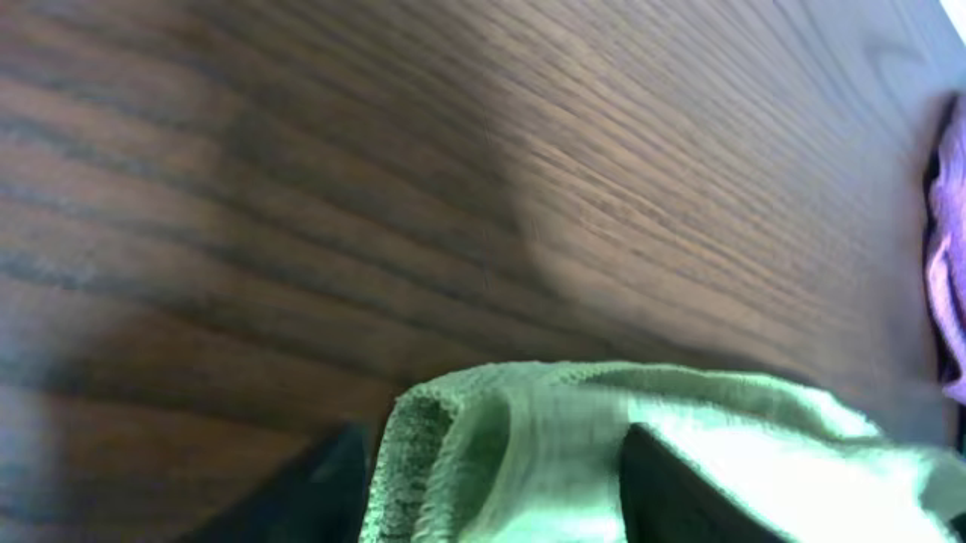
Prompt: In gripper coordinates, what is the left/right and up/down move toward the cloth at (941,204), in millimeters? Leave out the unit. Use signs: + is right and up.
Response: +308, -31

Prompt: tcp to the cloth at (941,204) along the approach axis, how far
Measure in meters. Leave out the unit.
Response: 0.246

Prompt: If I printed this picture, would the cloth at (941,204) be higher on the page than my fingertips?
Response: yes

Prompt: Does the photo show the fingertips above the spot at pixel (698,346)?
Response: no

